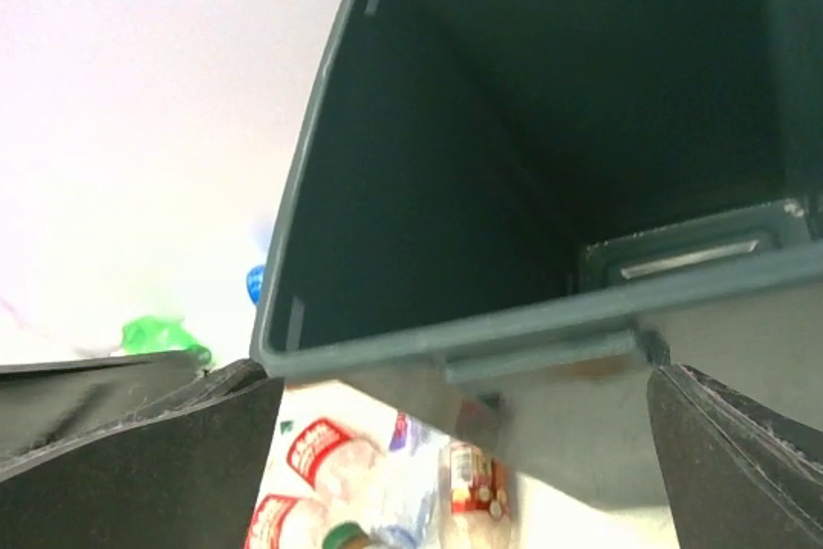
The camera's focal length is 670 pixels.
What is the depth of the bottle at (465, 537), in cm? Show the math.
Actual size ≈ 5.9 cm
Edges: (439, 537), (511, 537)
Apparent size = 511 − 439 = 72 px
Distance = focal length × actual size ÷ apparent size = 670 × 5.9 ÷ 72 = 54.9 cm
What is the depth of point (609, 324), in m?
0.220
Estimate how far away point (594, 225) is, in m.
0.642
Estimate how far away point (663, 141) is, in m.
0.563
